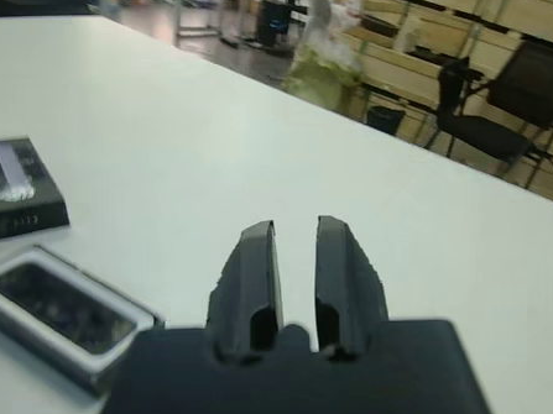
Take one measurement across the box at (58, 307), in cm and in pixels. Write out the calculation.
True span ≈ 4.9 cm
Opposite edges: (31, 347), (83, 273)
Span in the image = √((83 − 31)² + (347 − 273)²) = 90 px
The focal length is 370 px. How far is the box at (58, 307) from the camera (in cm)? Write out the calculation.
Depth = focal length × true span ÷ span in the image = 370 × 4.9 ÷ 90 = 20.1 cm
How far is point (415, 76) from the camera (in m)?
2.387
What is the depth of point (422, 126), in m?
2.486
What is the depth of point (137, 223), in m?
0.308
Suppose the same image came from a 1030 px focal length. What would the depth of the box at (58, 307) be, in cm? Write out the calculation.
Depth = focal length × true span ÷ span in the image = 1030 × 4.9 ÷ 90 = 56.1 cm
